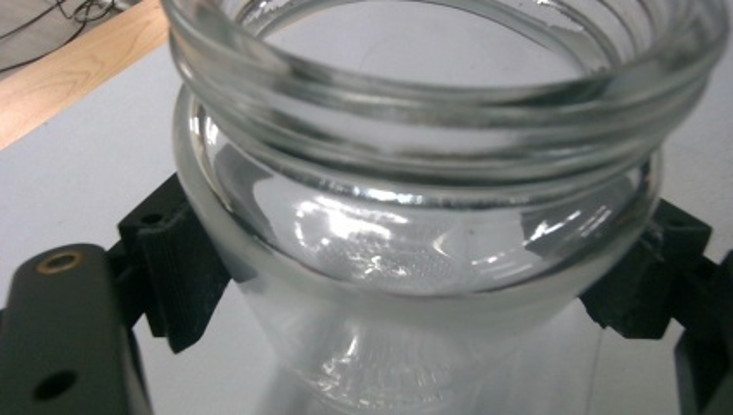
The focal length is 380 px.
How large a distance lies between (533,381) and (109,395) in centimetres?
13.4

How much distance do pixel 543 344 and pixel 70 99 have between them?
1.066ft

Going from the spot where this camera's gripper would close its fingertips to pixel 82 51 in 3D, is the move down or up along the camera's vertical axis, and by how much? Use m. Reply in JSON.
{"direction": "up", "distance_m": 0.120}

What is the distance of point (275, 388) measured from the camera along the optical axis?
135 mm

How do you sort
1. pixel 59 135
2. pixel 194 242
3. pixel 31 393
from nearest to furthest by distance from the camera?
pixel 31 393, pixel 194 242, pixel 59 135

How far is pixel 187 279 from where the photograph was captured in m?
0.077

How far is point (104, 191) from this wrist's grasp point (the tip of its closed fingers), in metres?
0.157

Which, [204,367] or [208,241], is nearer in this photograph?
[208,241]

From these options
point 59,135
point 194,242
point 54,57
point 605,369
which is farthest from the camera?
point 54,57

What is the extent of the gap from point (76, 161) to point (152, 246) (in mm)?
174

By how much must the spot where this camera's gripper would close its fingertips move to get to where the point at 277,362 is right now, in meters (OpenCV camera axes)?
(-0.038, 0.062, 0.032)

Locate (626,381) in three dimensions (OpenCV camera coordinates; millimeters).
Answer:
(94, 63, 135)

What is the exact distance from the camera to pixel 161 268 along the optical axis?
0.237ft

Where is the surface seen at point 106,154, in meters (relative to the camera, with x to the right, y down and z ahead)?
(-0.140, -0.029, 0.200)

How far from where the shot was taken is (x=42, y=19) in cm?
136.6

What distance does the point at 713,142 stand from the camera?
20.4 cm

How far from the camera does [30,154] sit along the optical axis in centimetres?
20.0

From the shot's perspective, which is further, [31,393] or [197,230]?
[197,230]

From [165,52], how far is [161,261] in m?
0.236

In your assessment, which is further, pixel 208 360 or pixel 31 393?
pixel 208 360

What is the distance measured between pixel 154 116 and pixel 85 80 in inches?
4.26

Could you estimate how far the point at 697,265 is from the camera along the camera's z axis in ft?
0.231

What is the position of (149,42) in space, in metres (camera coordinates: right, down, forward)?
(-0.178, -0.135, 0.304)

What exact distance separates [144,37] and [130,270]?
12.45 inches

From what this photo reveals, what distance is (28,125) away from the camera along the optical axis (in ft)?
0.799

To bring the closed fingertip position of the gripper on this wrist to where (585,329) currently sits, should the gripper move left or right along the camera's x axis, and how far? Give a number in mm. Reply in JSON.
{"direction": "right", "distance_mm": 81}

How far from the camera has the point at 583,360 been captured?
0.457 ft
